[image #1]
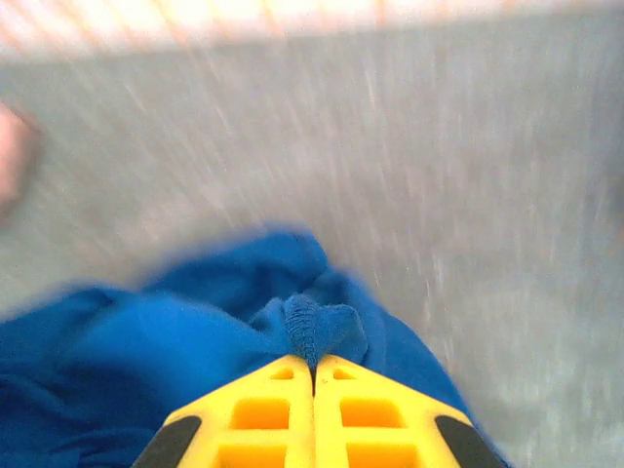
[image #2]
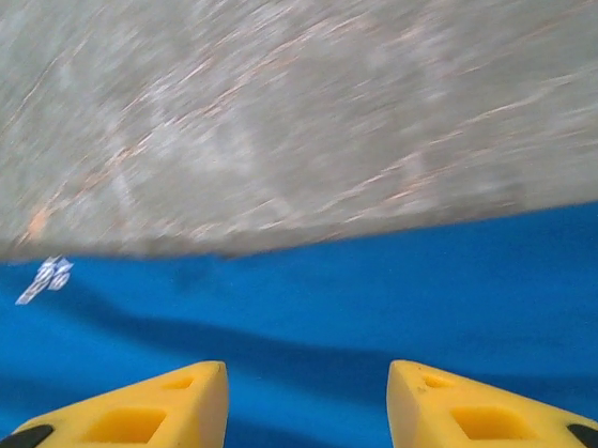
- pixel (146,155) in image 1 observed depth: 0.45 m
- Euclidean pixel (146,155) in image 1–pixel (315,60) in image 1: 0.23 m
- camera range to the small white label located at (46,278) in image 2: 0.21 m
